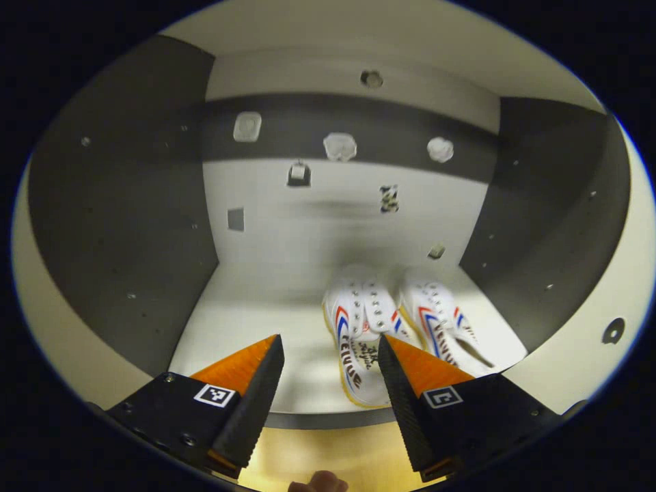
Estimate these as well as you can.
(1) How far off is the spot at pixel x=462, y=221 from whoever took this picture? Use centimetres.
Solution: 33.6
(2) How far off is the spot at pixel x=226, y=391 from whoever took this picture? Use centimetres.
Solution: 6.5
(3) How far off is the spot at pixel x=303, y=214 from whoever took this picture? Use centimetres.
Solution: 31.6
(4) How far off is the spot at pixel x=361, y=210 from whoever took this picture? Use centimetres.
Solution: 31.8
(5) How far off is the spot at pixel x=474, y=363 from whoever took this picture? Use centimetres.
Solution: 14.7
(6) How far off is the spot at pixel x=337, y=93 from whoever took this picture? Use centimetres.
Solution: 21.9
